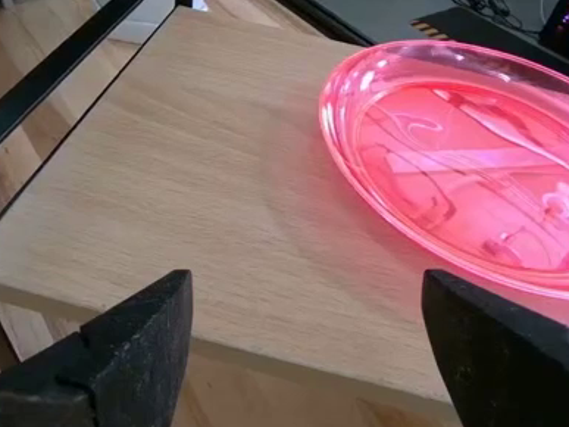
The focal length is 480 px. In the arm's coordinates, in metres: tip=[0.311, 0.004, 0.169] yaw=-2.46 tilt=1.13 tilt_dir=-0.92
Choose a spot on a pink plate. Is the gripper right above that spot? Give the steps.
Pink plate: at (500, 162)
Where the gripper would land: (296, 365)
Offset right in the picture ≈ 0.090 m
Offset up in the picture ≈ 0.094 m
Picture right, in the arm's axes = (cos(yaw), sin(yaw)) = (cos(-2.46), sin(-2.46)) = (-0.777, -0.630)
Picture up, in the arm's axes = (-sin(yaw), cos(yaw)) = (0.630, -0.777)
Move = offset right × picture right + offset up × picture up = 0.090 × (-0.777, -0.630) + 0.094 × (0.630, -0.777) = (-0.011, -0.130) m
Target = tip + move = (0.311, 0.004) + (-0.011, -0.130) = (0.300, -0.126) m
Length of the move = √((-0.011)² + (-0.130)²) = 0.130 m
Lined up (within 0.02 m)? 0.130 ≥ 0.02, so no
